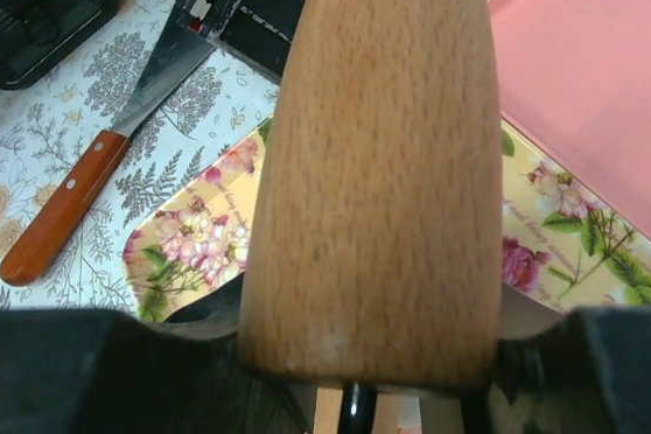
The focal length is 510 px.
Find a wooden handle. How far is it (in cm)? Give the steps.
Position in the image: (37, 246)
Edges: (10, 284), (121, 136)
Apparent size = √((121 − 10)² + (284 − 136)²) = 185 px
True size ≈ 11.5 cm
Depth = focal length × true size ÷ apparent size = 510 × 11.5 ÷ 185 = 31.7 cm
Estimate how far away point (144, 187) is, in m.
0.338
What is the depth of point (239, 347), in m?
0.063
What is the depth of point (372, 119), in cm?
6.7
